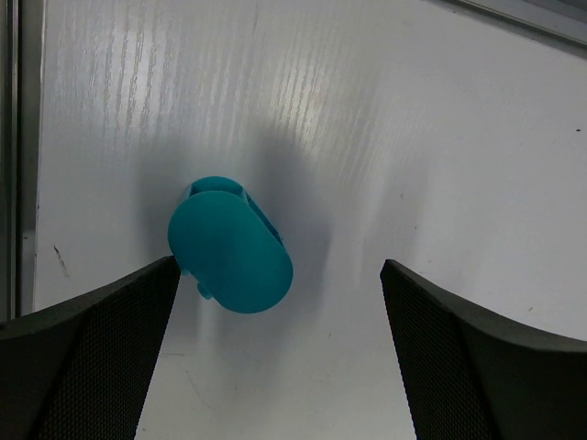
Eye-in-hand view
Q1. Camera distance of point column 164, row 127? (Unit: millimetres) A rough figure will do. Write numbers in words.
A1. one hundred sixty-two millimetres

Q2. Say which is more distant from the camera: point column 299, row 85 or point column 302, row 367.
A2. point column 302, row 367

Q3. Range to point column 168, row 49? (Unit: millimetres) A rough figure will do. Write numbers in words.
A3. one hundred fifty-four millimetres

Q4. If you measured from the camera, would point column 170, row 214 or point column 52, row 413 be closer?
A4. point column 52, row 413

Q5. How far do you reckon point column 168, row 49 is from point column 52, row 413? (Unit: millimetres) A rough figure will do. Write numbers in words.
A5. one hundred forty millimetres

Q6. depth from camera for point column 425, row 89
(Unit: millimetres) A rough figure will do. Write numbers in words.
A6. one hundred seventy-nine millimetres

